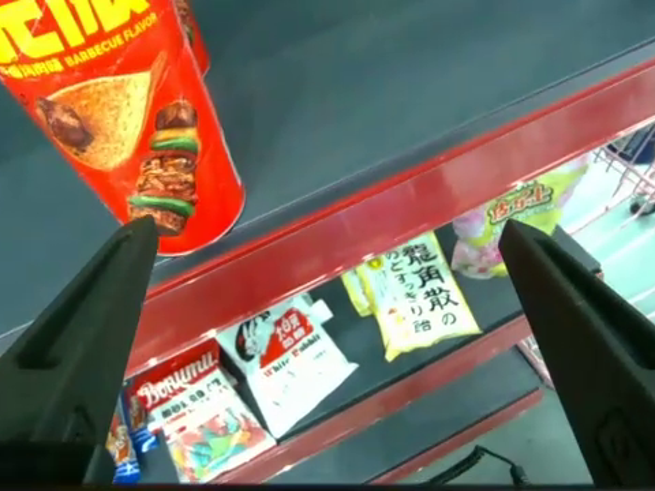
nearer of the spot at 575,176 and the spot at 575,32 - The spot at 575,32.
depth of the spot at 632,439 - 8.2 cm.
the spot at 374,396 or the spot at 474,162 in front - The spot at 474,162.
